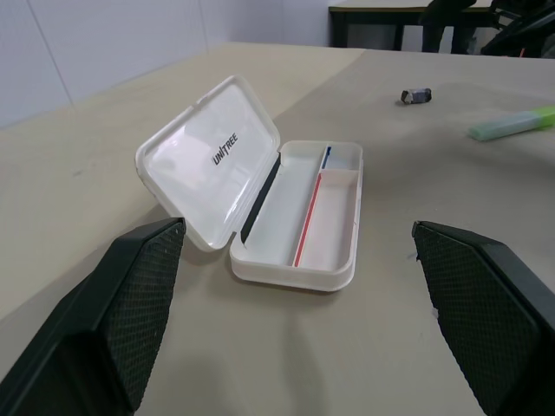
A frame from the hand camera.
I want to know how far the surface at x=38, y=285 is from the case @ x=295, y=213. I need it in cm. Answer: Approximately 19.5 centimeters.
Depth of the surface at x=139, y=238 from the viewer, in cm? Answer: The depth is 7.6 centimeters.
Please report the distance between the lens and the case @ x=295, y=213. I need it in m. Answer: Looks like 0.269 meters.
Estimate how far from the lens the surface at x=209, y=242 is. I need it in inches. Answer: Estimated at 8.9 inches.
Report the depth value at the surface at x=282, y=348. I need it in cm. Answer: 18.8 centimeters, roughly.
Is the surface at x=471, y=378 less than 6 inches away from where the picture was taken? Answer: Yes
